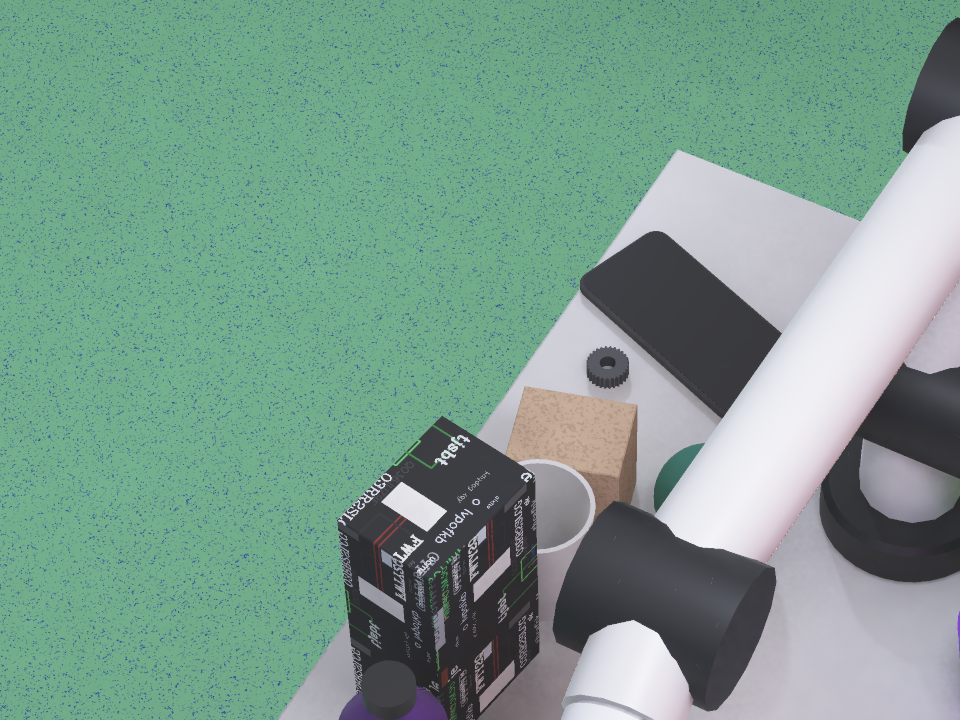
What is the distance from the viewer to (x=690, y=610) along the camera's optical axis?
158.7 cm

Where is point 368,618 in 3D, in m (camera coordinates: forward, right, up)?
(1.780, -0.064, -0.148)

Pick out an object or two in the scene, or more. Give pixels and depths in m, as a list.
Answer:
- box [445, 569]: 1.703 m

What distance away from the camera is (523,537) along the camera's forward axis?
177.0cm

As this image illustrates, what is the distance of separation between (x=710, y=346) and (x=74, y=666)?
0.974 metres

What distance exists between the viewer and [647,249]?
206.5 centimetres

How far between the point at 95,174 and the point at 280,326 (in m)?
0.282

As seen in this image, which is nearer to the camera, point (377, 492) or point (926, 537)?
point (377, 492)

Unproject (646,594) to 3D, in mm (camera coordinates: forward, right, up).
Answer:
(1595, 85, -120)

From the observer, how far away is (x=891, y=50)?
3.234 meters

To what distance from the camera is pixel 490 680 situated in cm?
183.8

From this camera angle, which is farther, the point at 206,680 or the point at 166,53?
the point at 166,53

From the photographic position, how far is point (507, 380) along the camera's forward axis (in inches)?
117.30

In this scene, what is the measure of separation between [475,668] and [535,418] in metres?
0.168

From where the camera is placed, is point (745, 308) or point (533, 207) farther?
point (533, 207)

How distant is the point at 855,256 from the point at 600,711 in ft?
0.968

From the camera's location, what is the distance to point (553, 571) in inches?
72.53

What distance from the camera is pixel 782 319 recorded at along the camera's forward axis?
203.6cm
